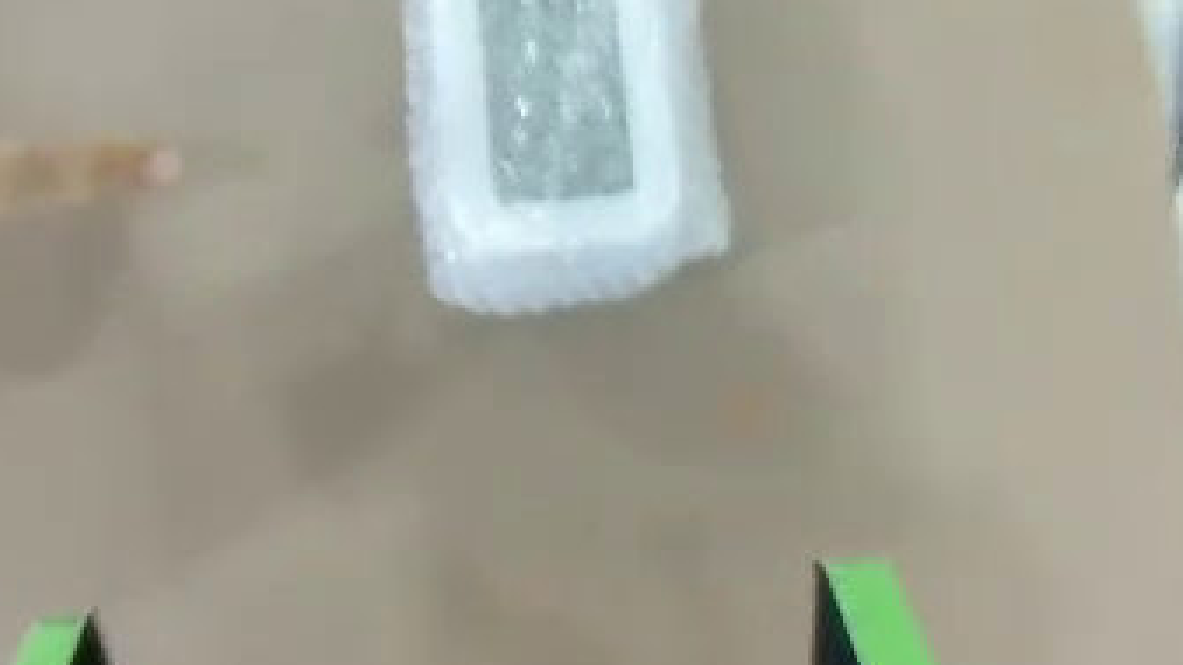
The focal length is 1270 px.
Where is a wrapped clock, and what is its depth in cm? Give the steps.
Position in the image: (561, 47)
Endpoints: (406, 72), (699, 44)
Apparent size = sqrt((699 - 406)**2 + (72 - 44)**2) = 294 px
Physical size ~ 8.7 cm
Depth = focal length * physical size / apparent size = 1270 * 8.7 / 294 = 37.6 cm
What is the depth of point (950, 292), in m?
0.410
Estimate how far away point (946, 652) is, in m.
0.411
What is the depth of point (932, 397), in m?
0.411
